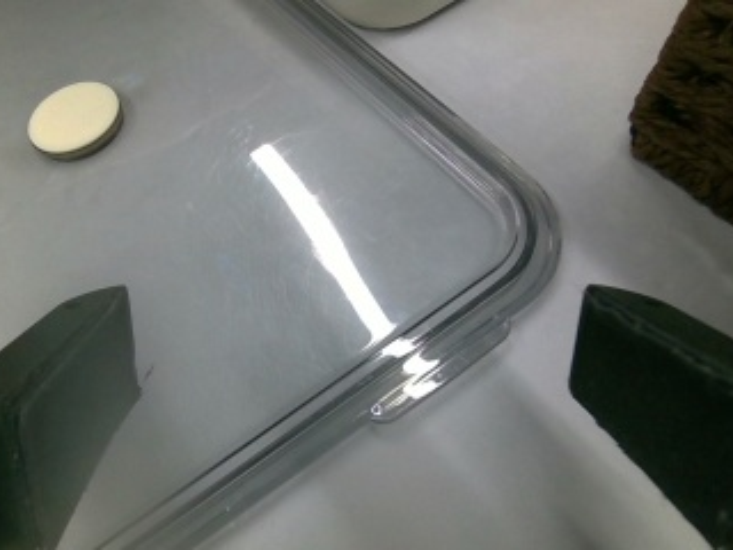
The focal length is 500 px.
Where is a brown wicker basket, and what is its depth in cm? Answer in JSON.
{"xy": [711, 120], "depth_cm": 12.1}
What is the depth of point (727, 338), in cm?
7.0
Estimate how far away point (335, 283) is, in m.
0.139
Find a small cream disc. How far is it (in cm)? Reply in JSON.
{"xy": [74, 120], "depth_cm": 18.1}
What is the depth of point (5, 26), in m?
0.228
